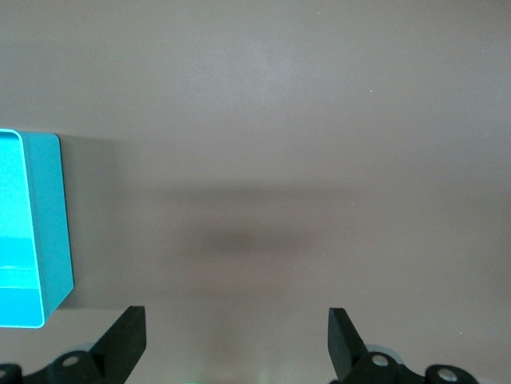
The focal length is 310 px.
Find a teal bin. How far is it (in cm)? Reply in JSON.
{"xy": [29, 166], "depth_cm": 45.4}
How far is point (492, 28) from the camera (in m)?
0.49
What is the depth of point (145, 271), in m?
0.60
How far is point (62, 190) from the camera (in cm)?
54.6
